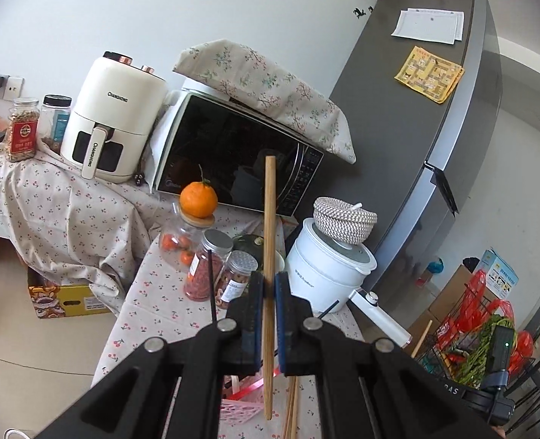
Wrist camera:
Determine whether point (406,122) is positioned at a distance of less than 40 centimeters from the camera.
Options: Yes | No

No

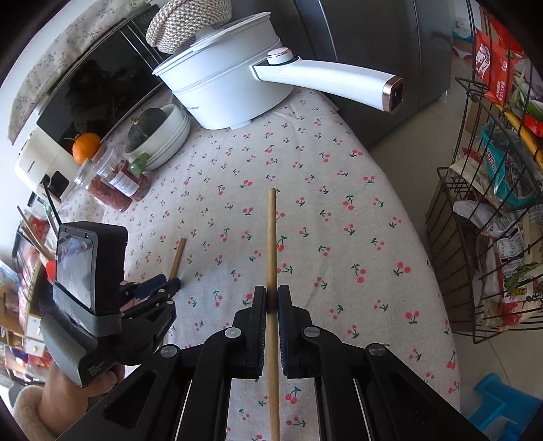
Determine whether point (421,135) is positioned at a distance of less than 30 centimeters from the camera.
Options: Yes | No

No

